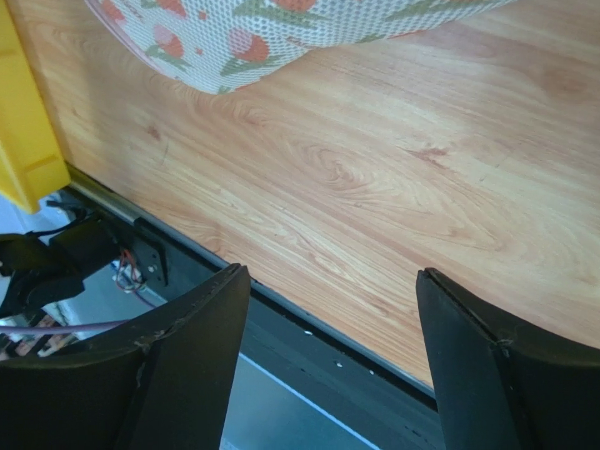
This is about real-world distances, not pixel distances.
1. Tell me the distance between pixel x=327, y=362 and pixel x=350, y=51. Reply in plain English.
The distance is about 30.2 cm.
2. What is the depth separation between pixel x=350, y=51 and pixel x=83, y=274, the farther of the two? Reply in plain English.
By about 27.6 cm.
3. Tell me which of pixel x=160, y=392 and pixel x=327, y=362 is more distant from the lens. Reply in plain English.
Pixel x=327, y=362 sits farther back.
